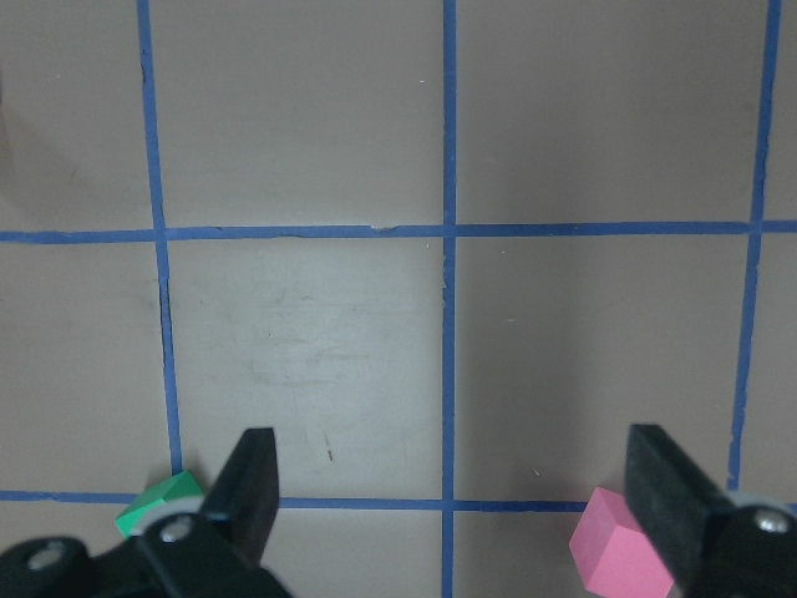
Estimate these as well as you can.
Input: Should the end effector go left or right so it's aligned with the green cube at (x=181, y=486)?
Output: Left.
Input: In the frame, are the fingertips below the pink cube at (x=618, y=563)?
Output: No.
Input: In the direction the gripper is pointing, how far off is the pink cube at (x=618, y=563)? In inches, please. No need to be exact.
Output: 10 in.
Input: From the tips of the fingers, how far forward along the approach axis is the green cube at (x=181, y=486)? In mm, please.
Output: 304 mm.
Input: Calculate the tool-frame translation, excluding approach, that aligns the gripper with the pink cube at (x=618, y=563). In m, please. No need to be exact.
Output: 0.14 m right / 0.22 m down.
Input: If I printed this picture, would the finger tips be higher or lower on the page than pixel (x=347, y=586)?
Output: Higher.
